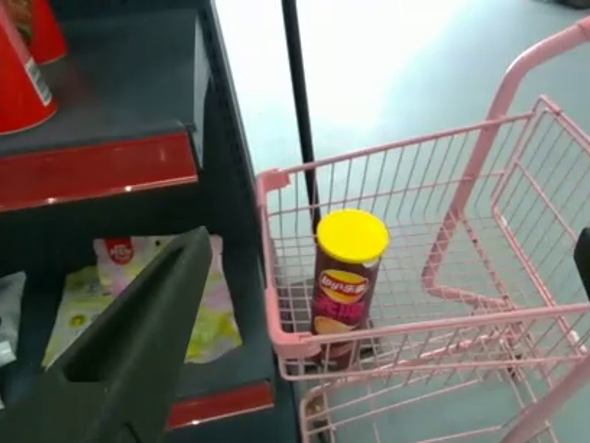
required jaw opening for the yellow lid located at x=350, y=229 = 6.9 centimetres
the yellow lid located at x=350, y=229 z distance from camera = 45.8 centimetres
camera-to-pink cart located at x=428, y=435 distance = 110.8 centimetres
